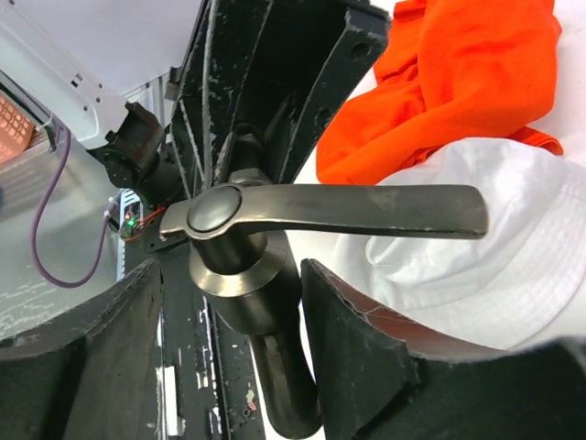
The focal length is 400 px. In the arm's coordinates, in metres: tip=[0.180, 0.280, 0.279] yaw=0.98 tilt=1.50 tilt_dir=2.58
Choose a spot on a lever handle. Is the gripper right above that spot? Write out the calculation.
Lever handle: pixel (361, 211)
Where the gripper would land: (230, 265)
Offset right in the picture ≈ 0.051 m
Offset up in the picture ≈ -0.014 m (measured in the arm's xy plane; from this camera angle, the point appears above the landing spot)
Picture right, in the arm's axes = (cos(yaw), sin(yaw)) = (cos(0.98), sin(0.98)) = (0.557, 0.830)
Picture up, in the arm's axes = (-sin(yaw), cos(yaw)) = (-0.830, 0.557)
Move = offset right * picture right + offset up * picture up = 0.051 * (0.557, 0.830) + (-0.014) * (-0.830, 0.557) = (0.040, 0.035) m
New position = tip + move = (0.180, 0.280) + (0.040, 0.035) = (0.220, 0.315) m
Length of the move = sqrt(0.040^2 + 0.035^2) = 0.053 m
Lined up (within 0.02 m)? 0.053 >= 0.02, so no
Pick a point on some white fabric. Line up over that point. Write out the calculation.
White fabric: pixel (506, 247)
Where the gripper would land: (230, 265)
Offset right in the picture ≈ 0.159 m
Offset up in the picture ≈ 0.103 m
Picture right, in the arm's axes = (cos(yaw), sin(yaw)) = (cos(0.98), sin(0.98)) = (0.557, 0.830)
Picture up, in the arm's axes = (-sin(yaw), cos(yaw)) = (-0.830, 0.557)
Move = offset right * picture right + offset up * picture up = 0.159 * (0.557, 0.830) + 0.103 * (-0.830, 0.557) = (0.003, 0.189) m
New position = tip + move = (0.180, 0.280) + (0.003, 0.189) = (0.183, 0.469) m
Length of the move = sqrt(0.003^2 + 0.189^2) = 0.189 m
Lined up to begin with (within 0.02 m)? 0.189 >= 0.02, so no
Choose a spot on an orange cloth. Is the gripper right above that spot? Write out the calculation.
Orange cloth: pixel (442, 82)
Where the gripper would land: (230, 265)
Offset right in the picture ≈ 0.164 m
Offset up in the picture ≈ 0.310 m
Picture right, in the arm's axes = (cos(yaw), sin(yaw)) = (cos(0.98), sin(0.98)) = (0.557, 0.830)
Picture up, in the arm's axes = (-sin(yaw), cos(yaw)) = (-0.830, 0.557)
Move = offset right * picture right + offset up * picture up = 0.164 * (0.557, 0.830) + 0.310 * (-0.830, 0.557) = (-0.166, 0.309) m
New position = tip + move = (0.180, 0.280) + (-0.166, 0.309) = (0.014, 0.589) m
Length of the move = sqrt((-0.166)^2 + 0.309^2) = 0.351 m
Lined up (within 0.02 m)? 0.351 >= 0.02, so no
